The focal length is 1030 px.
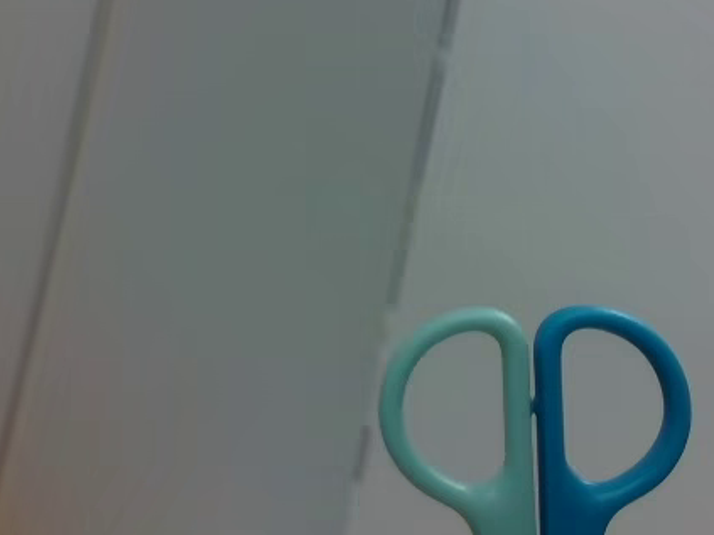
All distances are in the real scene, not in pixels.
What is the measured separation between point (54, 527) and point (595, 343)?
45.1 cm

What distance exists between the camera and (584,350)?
2.612ft

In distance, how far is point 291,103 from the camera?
2.005ft

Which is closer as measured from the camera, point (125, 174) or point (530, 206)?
point (125, 174)

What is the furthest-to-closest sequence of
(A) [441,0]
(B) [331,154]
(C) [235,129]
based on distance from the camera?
(A) [441,0] > (B) [331,154] > (C) [235,129]

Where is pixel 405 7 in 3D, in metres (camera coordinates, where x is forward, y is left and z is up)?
(0.728, -0.035, 0.185)

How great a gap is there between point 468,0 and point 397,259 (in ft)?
0.727

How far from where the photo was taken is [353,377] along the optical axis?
0.754 m

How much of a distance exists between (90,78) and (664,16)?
1.667ft

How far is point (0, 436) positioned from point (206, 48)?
219mm

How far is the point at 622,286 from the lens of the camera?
793 mm

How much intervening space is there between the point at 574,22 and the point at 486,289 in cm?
22.1

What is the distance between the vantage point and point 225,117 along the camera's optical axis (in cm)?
55.3

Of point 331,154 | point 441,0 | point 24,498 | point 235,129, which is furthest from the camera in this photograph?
point 441,0

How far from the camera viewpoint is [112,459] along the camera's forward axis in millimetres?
516

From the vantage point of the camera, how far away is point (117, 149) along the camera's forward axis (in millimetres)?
478

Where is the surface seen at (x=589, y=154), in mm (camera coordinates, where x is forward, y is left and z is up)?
(806, -179, 88)

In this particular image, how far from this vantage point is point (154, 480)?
0.553 metres

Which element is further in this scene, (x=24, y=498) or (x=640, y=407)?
(x=640, y=407)

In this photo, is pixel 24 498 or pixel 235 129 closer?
pixel 24 498

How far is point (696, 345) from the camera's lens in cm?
77.9

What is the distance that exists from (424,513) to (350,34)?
14.87 inches

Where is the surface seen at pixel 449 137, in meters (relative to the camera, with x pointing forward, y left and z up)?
(0.828, -0.074, 0.105)
